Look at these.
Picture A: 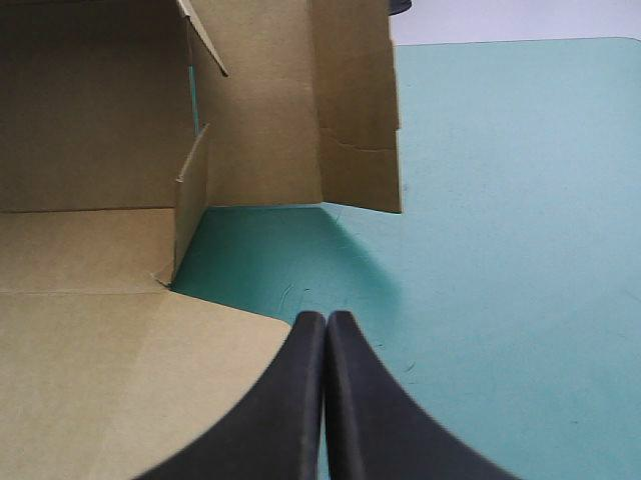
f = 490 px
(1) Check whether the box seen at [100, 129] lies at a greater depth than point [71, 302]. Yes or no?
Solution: yes
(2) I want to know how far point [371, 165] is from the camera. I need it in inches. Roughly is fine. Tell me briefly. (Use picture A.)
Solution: About 14 inches.
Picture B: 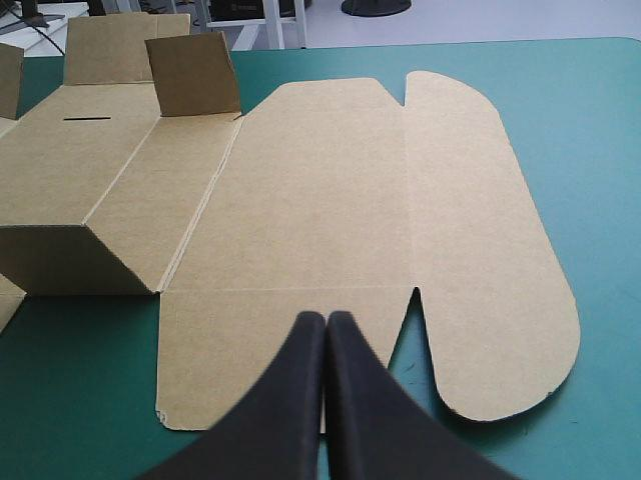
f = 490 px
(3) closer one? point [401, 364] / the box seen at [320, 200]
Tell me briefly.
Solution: Should be point [401, 364].
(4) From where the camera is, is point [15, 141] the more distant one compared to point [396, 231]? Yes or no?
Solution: yes
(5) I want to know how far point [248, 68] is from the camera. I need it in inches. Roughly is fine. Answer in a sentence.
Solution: Its depth is about 27 inches.
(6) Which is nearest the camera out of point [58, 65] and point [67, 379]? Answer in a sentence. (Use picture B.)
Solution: That would be point [67, 379].
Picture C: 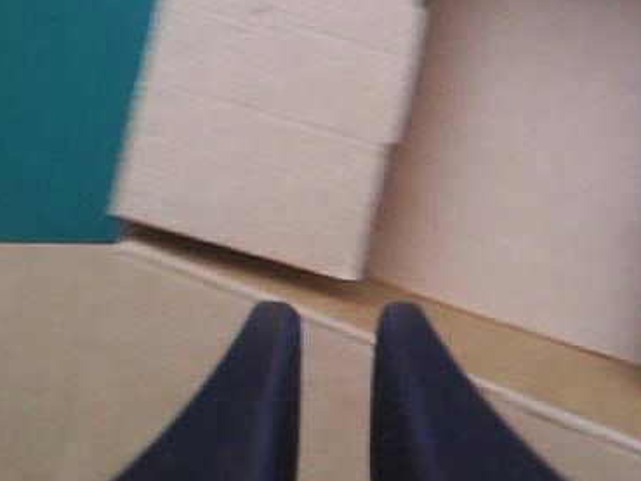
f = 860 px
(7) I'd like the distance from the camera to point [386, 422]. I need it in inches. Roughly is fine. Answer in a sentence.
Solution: It's roughly 4 inches from the lens.
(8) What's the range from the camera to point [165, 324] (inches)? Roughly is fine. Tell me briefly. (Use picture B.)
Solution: Roughly 13 inches from the viewpoint.
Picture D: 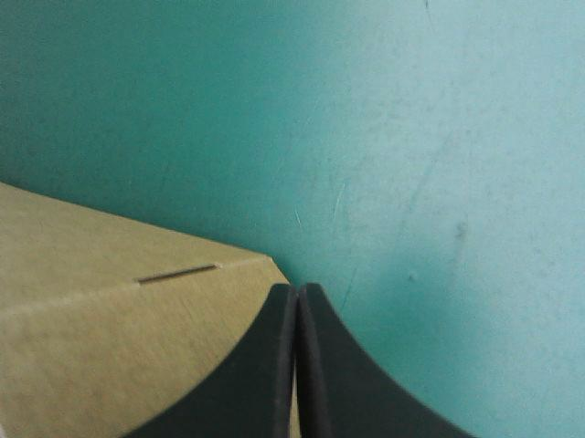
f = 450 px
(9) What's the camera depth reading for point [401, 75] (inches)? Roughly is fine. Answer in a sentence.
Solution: I'd say 11 inches.
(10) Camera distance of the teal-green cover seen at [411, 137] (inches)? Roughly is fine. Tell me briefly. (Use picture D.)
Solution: 11 inches or so.
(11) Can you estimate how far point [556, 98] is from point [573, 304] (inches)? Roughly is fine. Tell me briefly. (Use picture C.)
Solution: Approximately 4 inches.
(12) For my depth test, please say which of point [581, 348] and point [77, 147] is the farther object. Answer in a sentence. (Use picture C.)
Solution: That would be point [77, 147].
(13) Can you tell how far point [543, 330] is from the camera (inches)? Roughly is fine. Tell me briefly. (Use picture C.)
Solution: 15 inches, roughly.
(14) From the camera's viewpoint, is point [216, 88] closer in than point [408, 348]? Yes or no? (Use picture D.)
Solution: no
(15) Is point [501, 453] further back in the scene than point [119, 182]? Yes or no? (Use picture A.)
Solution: no
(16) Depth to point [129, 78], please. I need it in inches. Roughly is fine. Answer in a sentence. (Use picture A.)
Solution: The camera is 15 inches from point [129, 78].
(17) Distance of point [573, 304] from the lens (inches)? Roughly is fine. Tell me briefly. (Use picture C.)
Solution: Looks like 15 inches.
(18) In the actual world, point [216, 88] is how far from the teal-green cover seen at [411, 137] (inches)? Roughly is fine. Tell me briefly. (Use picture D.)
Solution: roughly 5 inches
